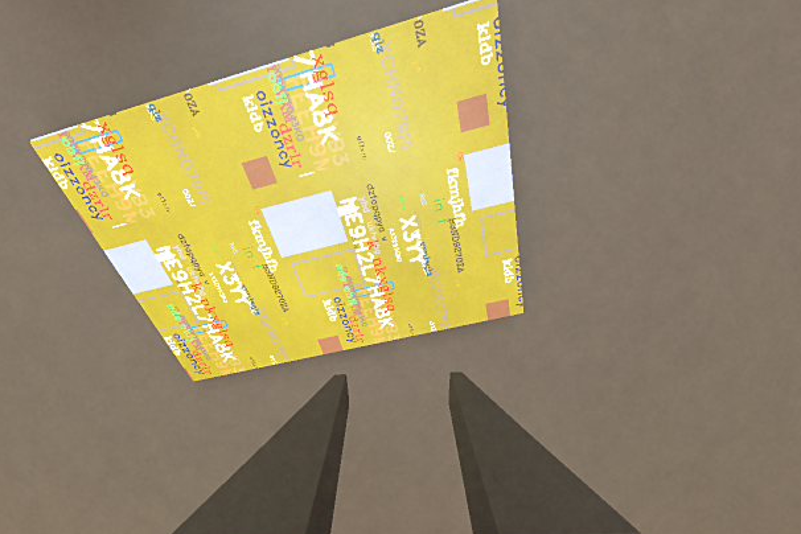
does the point at (x=721, y=275) fall within 270 mm of gripper tips
Answer yes or no.
yes
does the book fall within 40 mm of gripper tips
Answer yes or no.
no
does the point at (x=1, y=183) fall within 100 mm of gripper tips
Answer yes or no.
no
